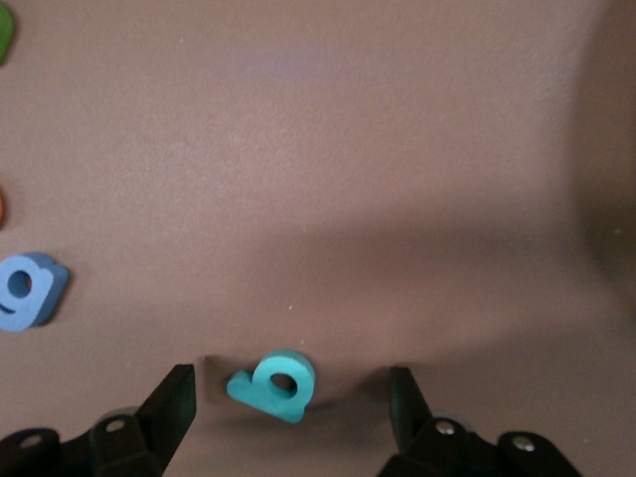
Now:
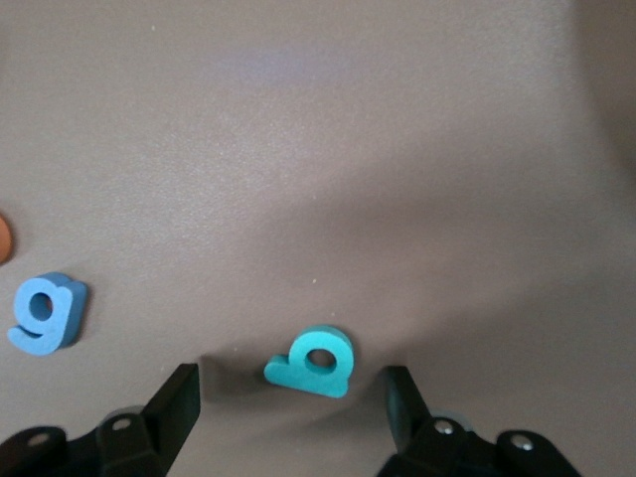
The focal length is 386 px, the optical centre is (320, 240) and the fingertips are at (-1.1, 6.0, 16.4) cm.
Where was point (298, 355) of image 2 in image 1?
[262, 376]
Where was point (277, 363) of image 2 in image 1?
[241, 380]
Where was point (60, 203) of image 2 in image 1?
[57, 187]
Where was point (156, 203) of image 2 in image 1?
[152, 205]
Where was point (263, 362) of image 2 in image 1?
[228, 376]
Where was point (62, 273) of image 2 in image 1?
[47, 255]
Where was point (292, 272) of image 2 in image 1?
[271, 296]
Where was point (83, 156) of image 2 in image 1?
[89, 146]
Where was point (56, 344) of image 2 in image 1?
[27, 323]
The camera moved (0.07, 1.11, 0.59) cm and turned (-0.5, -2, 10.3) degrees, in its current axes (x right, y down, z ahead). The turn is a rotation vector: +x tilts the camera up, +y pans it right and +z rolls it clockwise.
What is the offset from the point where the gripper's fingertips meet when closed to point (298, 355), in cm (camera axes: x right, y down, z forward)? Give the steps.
In image 1: (262, 376)
Lens distortion: small
Corrected for the turn = (262, 376) rotated by (0.5, 2, -10.3) degrees = (301, 379)
Parallax in y = 379 - 355 = 24 px
Pixels from centre = 379 - 240 = 139 px
Depth = (focal length * move down - pixels from centre * move ahead) / parallax = (386 * 1.11 - 139 * 0.59) / 24 = (428.46 - 82.01) / 24 = 346.45 / 24 = 14.4 cm
Right of the camera = (x - centre x) * depth / focal length = (298 - 320) * 14.4 / 386 = -0.8 cm
Down from the camera = (y - centre y) * depth / focal length = (355 - 240) * 14.4 / 386 = 4.3 cm
Offset = (right, down, depth) - fingertips = (-0.8, 4.3, 14.4) - (-1.1, 6.0, 16.4) = (0.3, -1.7, -2.0) cm
Between the fingers? no
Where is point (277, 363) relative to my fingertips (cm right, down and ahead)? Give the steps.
In image 1: (241, 380)
Lens distortion: small
Corrected for the turn = (241, 380) rotated by (0.5, 2, -10.3) degrees = (281, 386)
Parallax in y = 386 - 363 = 23 px
Pixels from centre = 386 - 240 = 146 px
Depth = (focal length * move down - pixels from centre * move ahead) / parallax = (386 * 1.11 - 146 * 0.59) / 23 = (428.46 - 86.14) / 23 = 342.32 / 23 = 14.9 cm
Right of the camera = (x - centre x) * depth / focal length = (277 - 320) * 14.9 / 386 = -1.7 cm
Down from the camera = (y - centre y) * depth / focal length = (363 - 240) * 14.9 / 386 = 4.7 cm
Offset = (right, down, depth) - fingertips = (-1.7, 4.7, 14.9) - (-1.1, 6.0, 16.4) = (-0.6, -1.3, -1.5) cm
Between the fingers? maybe
